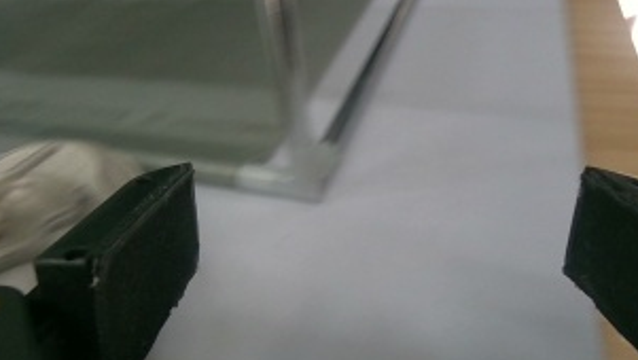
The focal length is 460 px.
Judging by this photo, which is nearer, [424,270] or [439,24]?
[424,270]

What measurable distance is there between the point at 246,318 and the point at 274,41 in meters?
0.09

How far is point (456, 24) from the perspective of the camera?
29.7cm

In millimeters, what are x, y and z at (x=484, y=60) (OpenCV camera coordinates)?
(94, -68, 256)

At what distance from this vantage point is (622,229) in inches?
3.09

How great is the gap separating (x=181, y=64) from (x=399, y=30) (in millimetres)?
143

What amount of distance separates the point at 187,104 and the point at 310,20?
0.409ft

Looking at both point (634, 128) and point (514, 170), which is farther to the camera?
point (634, 128)

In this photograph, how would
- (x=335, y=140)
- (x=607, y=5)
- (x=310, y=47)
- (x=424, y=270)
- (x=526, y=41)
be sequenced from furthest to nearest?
1. (x=607, y=5)
2. (x=310, y=47)
3. (x=526, y=41)
4. (x=335, y=140)
5. (x=424, y=270)

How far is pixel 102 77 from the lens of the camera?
0.30 metres

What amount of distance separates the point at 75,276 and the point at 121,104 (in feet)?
0.74

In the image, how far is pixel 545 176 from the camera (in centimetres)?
17.9

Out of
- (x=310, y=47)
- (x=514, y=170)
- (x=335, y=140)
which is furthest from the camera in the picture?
(x=310, y=47)

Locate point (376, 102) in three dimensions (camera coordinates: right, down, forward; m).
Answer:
(0.030, -0.040, 0.236)

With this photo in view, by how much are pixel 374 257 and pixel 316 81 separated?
0.428ft

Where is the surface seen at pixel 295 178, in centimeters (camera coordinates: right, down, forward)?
(-0.9, -0.1, 18.2)

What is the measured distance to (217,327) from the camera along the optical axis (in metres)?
0.15

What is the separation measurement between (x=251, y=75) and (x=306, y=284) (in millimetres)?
158

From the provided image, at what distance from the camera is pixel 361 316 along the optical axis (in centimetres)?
14.4

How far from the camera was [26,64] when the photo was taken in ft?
1.09

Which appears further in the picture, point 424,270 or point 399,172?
point 399,172

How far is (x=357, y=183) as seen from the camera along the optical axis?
191 millimetres

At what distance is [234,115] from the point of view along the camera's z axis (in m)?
0.24
